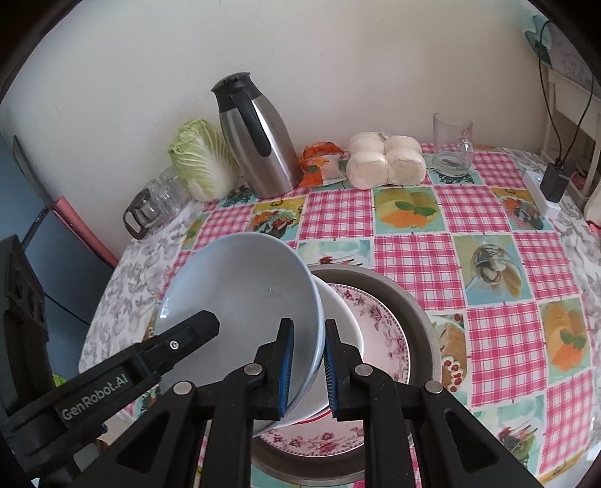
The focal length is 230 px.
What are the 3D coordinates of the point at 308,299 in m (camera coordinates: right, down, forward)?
(0.002, 0.017, 0.109)

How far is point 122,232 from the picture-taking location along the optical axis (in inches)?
39.96

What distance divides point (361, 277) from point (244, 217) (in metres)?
0.31

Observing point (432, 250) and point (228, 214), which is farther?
point (228, 214)

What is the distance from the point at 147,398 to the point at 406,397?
411 mm

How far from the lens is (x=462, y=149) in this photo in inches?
11.70

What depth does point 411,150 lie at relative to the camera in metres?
0.34

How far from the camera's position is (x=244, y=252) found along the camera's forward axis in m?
0.14

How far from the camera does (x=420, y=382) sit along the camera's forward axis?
0.530ft

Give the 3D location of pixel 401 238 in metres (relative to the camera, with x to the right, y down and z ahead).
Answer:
(0.146, -0.039, 0.324)

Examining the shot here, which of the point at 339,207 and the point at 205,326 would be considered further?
the point at 339,207

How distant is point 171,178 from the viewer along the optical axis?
21.70 inches

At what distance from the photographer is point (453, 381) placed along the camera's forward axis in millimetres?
193

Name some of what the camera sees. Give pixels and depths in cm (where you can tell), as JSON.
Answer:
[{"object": "white bowl", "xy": [342, 319], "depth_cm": 14.0}, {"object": "round metal pan", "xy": [419, 338], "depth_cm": 18.5}, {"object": "glass mug", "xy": [451, 146]}, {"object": "steel jug", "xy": [263, 143], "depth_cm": 34.2}, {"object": "floral plate", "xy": [383, 330], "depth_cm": 21.3}, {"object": "pale blue bowl", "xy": [240, 293], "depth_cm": 14.7}]

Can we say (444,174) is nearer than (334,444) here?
No

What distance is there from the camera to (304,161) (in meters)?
0.47

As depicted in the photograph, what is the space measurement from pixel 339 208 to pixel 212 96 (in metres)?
0.46

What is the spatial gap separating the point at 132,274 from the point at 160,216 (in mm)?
191
